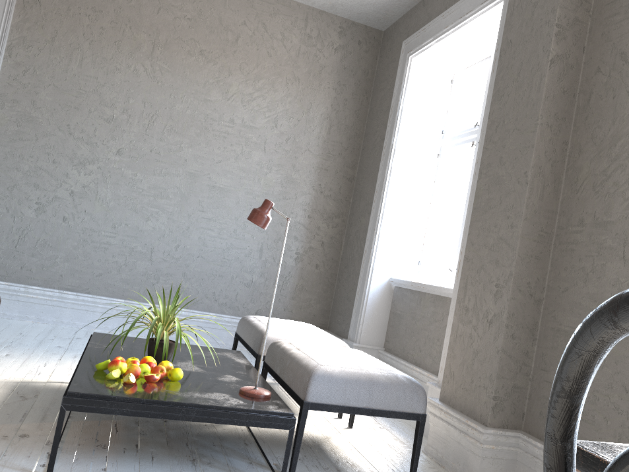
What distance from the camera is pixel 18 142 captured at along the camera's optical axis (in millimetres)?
4899

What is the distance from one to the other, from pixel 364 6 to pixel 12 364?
4.06 metres

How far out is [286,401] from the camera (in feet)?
12.2

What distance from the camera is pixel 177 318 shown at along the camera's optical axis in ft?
9.02

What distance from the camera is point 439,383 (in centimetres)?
346

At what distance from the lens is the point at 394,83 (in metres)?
5.24

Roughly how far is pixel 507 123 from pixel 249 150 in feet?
9.57

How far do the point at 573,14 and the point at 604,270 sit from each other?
1.30 m

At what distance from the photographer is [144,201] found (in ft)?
17.0

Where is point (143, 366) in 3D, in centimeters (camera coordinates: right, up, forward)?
(-70, -54, 245)

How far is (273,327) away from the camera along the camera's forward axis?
3584 mm

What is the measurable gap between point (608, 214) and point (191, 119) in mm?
3795

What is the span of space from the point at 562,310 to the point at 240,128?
357 cm

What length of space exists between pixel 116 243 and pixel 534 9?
148 inches

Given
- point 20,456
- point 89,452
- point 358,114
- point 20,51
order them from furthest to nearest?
point 358,114, point 20,51, point 89,452, point 20,456

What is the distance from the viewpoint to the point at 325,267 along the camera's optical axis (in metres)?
5.65

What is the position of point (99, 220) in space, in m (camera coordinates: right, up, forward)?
(-1.82, 0.13, 5.07)

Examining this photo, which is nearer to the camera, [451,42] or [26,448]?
[26,448]

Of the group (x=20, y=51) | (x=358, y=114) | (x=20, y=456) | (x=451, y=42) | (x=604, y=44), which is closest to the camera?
(x=20, y=456)

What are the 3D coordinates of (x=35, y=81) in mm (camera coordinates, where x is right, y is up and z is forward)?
(-2280, 1267, 4931)

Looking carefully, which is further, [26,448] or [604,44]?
[604,44]

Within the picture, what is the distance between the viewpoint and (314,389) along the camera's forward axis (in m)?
2.45

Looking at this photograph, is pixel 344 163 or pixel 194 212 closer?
pixel 194 212
